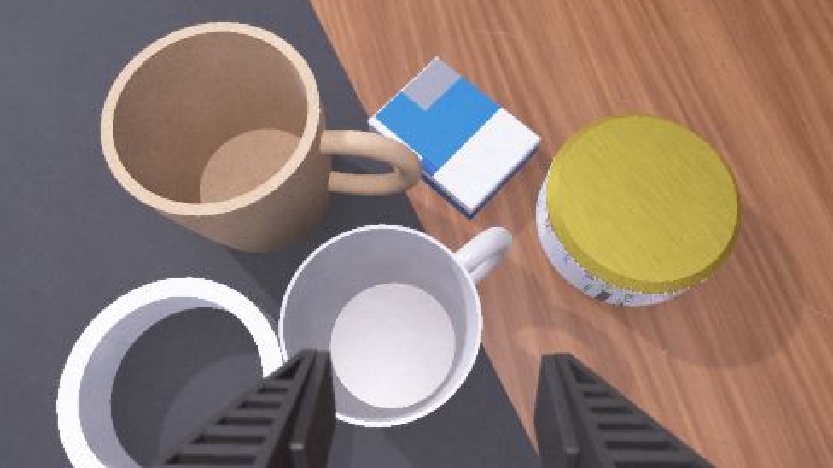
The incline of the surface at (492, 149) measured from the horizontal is 0 deg.
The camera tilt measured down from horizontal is 71 deg.
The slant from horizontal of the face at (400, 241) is 88 deg.
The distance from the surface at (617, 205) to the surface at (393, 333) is 0.11 metres.
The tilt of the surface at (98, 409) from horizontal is 90 deg.
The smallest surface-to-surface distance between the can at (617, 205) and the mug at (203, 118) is 0.06 metres.
